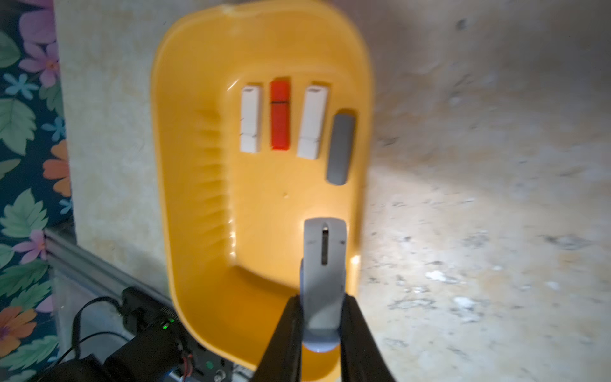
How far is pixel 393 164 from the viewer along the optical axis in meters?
0.171

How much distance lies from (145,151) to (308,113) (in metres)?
0.218

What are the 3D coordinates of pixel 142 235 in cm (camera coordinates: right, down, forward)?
(-23.1, 6.1, 29.2)

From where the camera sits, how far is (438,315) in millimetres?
181

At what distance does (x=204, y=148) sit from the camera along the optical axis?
0.625ft

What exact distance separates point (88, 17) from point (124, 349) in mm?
370

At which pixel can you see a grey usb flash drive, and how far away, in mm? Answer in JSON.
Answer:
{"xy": [324, 261], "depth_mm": 83}

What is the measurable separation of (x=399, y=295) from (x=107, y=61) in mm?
404

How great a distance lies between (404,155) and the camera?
16.8 cm

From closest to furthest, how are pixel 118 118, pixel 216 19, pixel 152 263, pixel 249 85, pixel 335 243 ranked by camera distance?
pixel 335 243 → pixel 216 19 → pixel 249 85 → pixel 118 118 → pixel 152 263

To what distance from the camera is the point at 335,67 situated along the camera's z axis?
0.554ft

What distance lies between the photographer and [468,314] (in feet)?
0.569

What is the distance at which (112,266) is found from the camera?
33.2cm

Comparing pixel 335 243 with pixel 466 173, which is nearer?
pixel 335 243

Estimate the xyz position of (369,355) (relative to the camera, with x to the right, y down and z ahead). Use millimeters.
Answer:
(17, 46, 62)

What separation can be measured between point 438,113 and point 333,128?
7.7 centimetres

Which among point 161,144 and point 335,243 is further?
point 161,144

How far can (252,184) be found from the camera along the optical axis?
21.4 cm
